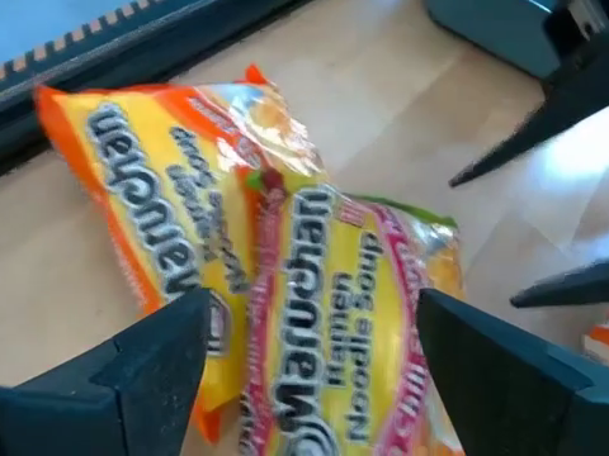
1. What distance is the surface at (347,65) from the camera at?
(a) 142 millimeters
(b) 74 millimeters
(c) 273 millimeters
(d) 38 millimeters
(c) 273 millimeters
2. What's the camera's distance to the surface at (174,423)?
(a) 79 millimeters
(b) 120 millimeters
(a) 79 millimeters
3. Between the surface at (206,340) and the surface at (124,98), which is nearer the lens?
(a) the surface at (124,98)
(b) the surface at (206,340)
(b) the surface at (206,340)
4. Give the depth of the surface at (484,55) relative to the camera.
(a) 737 millimeters
(b) 337 millimeters
(b) 337 millimeters
